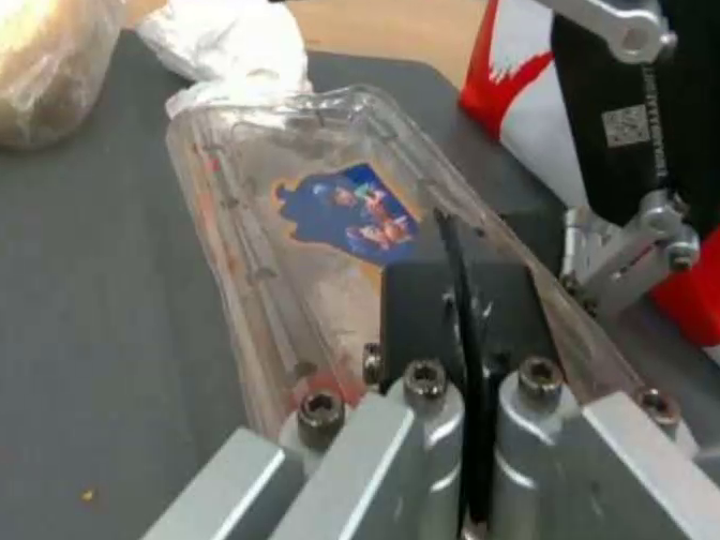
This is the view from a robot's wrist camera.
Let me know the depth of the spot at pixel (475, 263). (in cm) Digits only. 12.6
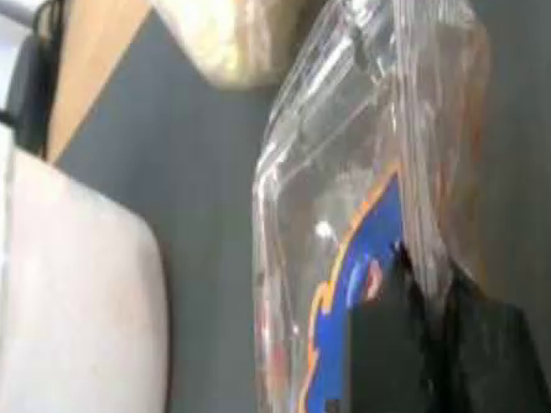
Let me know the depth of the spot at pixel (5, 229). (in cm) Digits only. 30.0
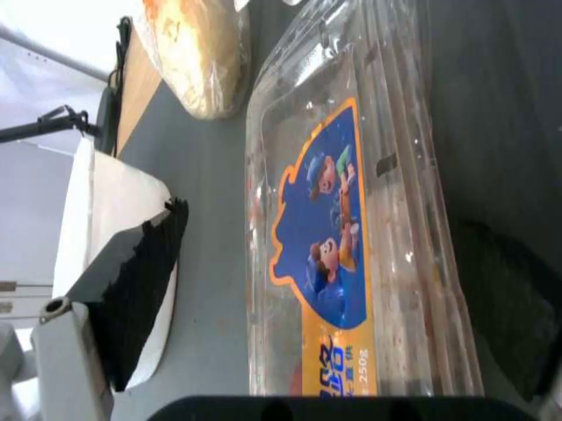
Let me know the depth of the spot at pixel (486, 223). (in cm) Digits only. 10.5
